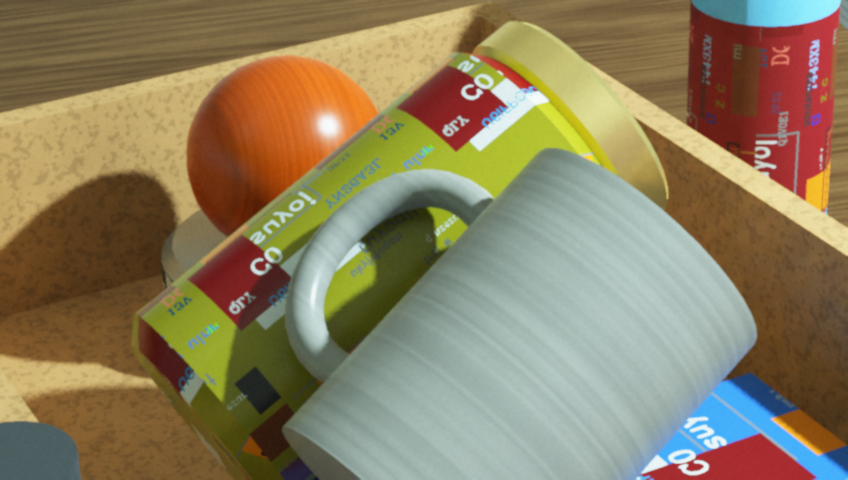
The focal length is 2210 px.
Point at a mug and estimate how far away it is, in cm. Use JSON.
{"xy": [516, 334], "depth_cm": 50.6}
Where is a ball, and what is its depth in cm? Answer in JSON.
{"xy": [268, 133], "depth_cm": 69.8}
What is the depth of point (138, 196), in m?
0.786
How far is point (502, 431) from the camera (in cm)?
50.0
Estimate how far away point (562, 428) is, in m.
0.504
